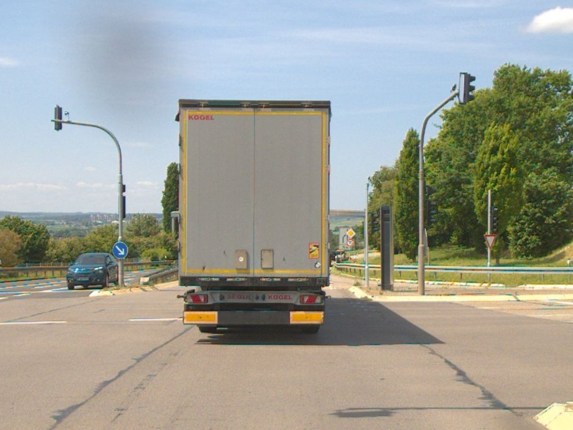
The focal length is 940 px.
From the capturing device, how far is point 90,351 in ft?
48.9

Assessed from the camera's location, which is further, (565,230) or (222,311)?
(565,230)

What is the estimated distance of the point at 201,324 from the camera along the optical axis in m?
15.4

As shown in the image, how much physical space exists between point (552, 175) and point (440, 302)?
31126mm

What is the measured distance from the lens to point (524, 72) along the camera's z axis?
70.2m

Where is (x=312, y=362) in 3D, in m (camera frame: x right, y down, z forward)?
(0.37, 2.02, 13.44)

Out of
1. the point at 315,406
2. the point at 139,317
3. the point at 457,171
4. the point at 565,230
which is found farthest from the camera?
the point at 457,171

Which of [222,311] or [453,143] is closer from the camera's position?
[222,311]

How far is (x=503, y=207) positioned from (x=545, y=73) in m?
20.5

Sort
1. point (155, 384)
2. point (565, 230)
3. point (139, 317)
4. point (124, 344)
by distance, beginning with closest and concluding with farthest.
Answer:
point (155, 384)
point (124, 344)
point (139, 317)
point (565, 230)

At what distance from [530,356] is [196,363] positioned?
5265 millimetres

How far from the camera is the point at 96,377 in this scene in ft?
38.6

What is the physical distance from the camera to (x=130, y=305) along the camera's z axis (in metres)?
28.0

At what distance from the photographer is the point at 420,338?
708 inches

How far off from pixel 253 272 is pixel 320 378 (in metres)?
4.03

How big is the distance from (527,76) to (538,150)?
6112mm

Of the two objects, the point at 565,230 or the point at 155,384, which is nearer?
the point at 155,384

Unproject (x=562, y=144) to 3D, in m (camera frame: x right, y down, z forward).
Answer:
(20.10, -4.91, 68.63)

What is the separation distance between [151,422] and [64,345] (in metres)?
7.79

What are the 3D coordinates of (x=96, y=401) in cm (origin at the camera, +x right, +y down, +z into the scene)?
(-201, 188, 993)

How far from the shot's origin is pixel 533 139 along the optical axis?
68747mm

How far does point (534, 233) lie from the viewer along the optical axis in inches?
2287

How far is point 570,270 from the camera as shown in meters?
42.9
